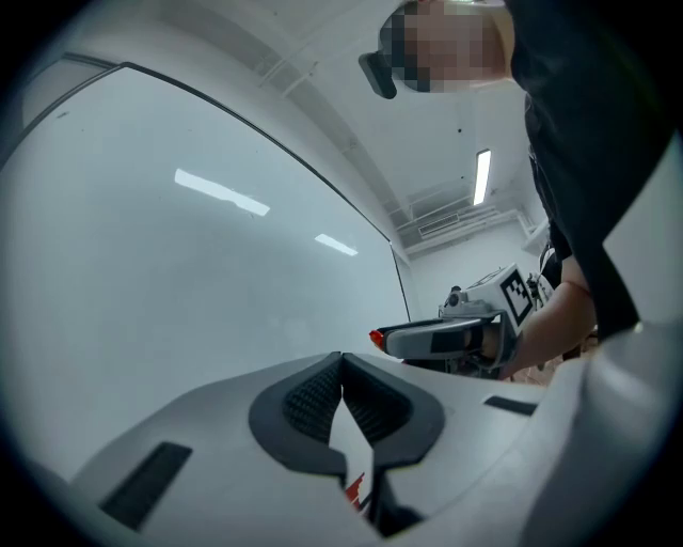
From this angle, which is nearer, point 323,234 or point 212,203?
point 212,203

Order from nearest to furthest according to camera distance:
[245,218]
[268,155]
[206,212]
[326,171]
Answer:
[206,212] → [245,218] → [268,155] → [326,171]

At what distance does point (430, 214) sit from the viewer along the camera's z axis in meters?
3.373

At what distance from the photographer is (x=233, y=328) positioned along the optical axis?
165mm

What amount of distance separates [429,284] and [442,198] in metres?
2.063

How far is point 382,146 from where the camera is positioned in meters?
1.952

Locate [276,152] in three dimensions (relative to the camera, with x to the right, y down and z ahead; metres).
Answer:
(-0.152, -0.290, 0.315)

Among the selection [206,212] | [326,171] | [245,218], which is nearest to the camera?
[206,212]

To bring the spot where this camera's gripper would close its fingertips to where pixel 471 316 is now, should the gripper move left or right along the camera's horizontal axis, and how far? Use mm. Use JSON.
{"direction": "right", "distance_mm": 145}

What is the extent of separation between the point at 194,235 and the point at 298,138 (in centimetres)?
147.0

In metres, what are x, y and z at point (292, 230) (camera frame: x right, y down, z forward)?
(-0.092, -0.084, 0.297)

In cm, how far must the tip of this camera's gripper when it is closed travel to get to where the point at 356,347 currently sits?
27.6

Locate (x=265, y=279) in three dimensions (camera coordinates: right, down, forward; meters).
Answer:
(-0.110, 0.008, 0.221)

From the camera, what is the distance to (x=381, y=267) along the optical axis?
0.657 meters

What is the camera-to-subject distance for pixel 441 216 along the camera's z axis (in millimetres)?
3319

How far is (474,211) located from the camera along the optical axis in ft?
9.667

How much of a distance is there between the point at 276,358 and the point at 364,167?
2.836 m

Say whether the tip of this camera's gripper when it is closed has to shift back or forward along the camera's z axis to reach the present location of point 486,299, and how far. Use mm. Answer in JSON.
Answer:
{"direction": "forward", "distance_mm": 35}

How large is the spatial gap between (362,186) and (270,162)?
2411mm

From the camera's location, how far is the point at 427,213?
11.474ft

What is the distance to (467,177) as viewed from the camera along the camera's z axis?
245.3 cm

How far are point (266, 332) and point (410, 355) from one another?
17.7 cm

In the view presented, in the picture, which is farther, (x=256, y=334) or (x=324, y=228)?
(x=324, y=228)

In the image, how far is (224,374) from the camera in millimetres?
138

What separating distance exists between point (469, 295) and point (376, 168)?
281.0 centimetres

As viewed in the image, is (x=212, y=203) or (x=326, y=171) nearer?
(x=212, y=203)

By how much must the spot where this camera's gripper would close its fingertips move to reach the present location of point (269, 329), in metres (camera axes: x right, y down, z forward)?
(-0.105, 0.023, 0.093)
